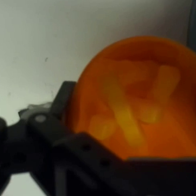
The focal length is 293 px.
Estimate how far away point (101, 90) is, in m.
0.147
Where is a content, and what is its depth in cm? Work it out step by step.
Location: (125, 117)
Edge pixels: (124, 136), (146, 61)
Size in pixels = sqrt((146 - 124)^2 + (136 - 61)^2) = 78 px
Real size: about 3.9 cm
Distance from the camera = focal length * real size / size in pixels = 293 * 3.9 / 78 = 14.7 cm
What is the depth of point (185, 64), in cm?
14.5
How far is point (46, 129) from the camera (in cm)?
11.0
